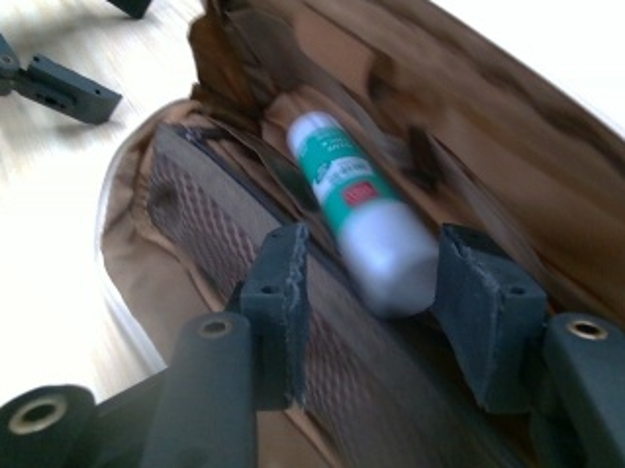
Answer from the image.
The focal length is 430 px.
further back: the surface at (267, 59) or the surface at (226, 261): The surface at (267, 59)
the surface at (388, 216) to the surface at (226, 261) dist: 6.1 cm
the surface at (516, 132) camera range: 8.3 cm
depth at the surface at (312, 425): 13.8 cm
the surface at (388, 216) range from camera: 12.2 cm
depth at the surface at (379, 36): 9.5 cm
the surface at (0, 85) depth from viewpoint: 19.9 cm
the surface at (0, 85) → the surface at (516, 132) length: 22.0 cm
